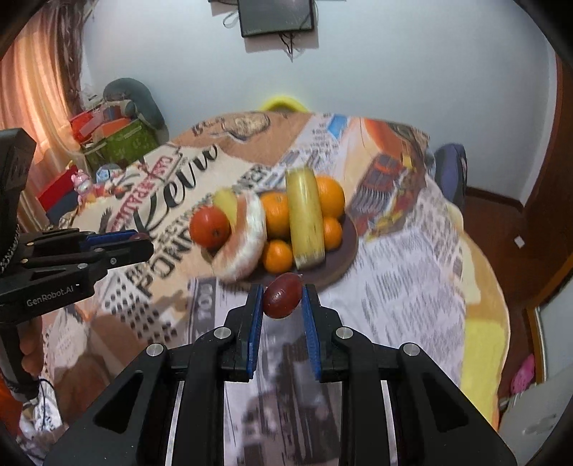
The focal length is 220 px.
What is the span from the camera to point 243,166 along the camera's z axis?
445 mm

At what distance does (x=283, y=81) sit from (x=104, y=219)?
1189mm

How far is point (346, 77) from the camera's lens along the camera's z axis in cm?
96.4

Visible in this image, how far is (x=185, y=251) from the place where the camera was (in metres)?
0.29

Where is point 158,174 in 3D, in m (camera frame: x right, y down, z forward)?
(-0.276, -0.144, 0.434)

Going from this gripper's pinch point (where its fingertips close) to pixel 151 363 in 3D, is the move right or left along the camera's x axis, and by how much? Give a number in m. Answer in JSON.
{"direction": "left", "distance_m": 0.042}

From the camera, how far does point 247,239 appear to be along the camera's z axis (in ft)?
0.72

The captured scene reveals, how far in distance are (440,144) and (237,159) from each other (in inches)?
53.45

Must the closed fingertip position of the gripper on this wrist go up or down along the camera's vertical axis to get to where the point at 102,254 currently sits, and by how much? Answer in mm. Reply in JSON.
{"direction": "up", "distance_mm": 25}

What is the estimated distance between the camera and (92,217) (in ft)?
1.07

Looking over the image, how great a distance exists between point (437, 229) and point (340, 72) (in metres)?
1.13

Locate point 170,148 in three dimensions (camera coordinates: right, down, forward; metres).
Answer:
(-0.284, -0.232, 0.492)

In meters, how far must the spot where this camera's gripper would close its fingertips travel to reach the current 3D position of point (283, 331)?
0.09

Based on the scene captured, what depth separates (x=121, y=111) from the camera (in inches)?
42.15

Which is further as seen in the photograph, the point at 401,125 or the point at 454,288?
the point at 401,125

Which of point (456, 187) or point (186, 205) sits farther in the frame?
point (456, 187)

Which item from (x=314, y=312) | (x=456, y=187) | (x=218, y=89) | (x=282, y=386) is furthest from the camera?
(x=218, y=89)

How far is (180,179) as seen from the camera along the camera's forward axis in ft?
1.29

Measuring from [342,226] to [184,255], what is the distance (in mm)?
216

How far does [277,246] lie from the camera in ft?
0.79

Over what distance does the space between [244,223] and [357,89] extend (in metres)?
1.23

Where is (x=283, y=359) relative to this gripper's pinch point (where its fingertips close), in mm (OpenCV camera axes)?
(3, 77, 55)

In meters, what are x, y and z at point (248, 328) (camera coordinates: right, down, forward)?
(-0.012, 0.035, 0.079)

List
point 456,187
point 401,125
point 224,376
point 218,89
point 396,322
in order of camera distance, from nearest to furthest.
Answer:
point 224,376 < point 396,322 < point 401,125 < point 456,187 < point 218,89

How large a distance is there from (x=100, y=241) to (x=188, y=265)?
0.14m

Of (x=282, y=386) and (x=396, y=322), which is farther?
(x=396, y=322)

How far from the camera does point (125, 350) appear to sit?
0.18m
